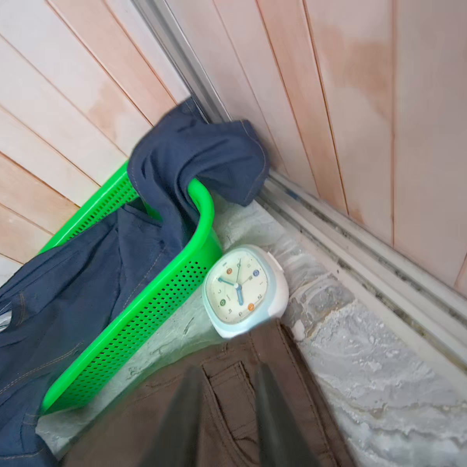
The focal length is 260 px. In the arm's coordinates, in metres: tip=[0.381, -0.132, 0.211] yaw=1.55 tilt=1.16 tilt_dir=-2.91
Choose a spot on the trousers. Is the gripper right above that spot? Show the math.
Trousers: pixel (122, 437)
Spot straight below the gripper: (335, 408)
Error right in the image: about -0.223 m
Error up in the image: about -0.018 m
Image right, in the arm's axes = (cos(yaw), sin(yaw)) = (cos(1.55), sin(1.55)) = (0.021, 1.000)
Image up, in the arm's axes = (-sin(yaw), cos(yaw)) = (-1.000, 0.021)
Move = error right * image right + error up * image up = -0.223 * (0.021, 1.000) + (-0.018) * (-1.000, 0.021) = (0.013, -0.223) m
Target = tip + move = (0.381, -0.132) + (0.013, -0.223) = (0.394, -0.355) m
Distance to move = sqrt(0.013^2 + (-0.223)^2) = 0.223 m
Lined up (within 0.02 m)? 0.223 >= 0.02, so no
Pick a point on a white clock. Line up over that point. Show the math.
White clock: pixel (244, 291)
Spot straight below the gripper: (335, 408)
Error right in the image: about -0.069 m
Error up in the image: about 0.108 m
Image right, in the arm's axes = (cos(yaw), sin(yaw)) = (cos(1.55), sin(1.55)) = (0.021, 1.000)
Image up, in the arm's axes = (-sin(yaw), cos(yaw)) = (-1.000, 0.021)
Move = error right * image right + error up * image up = -0.069 * (0.021, 1.000) + 0.108 * (-1.000, 0.021) = (-0.109, -0.067) m
Target = tip + move = (0.381, -0.132) + (-0.109, -0.067) = (0.272, -0.199) m
Distance to move = sqrt((-0.109)^2 + (-0.067)^2) = 0.128 m
Already lined up (within 0.02 m)? 0.128 >= 0.02, so no
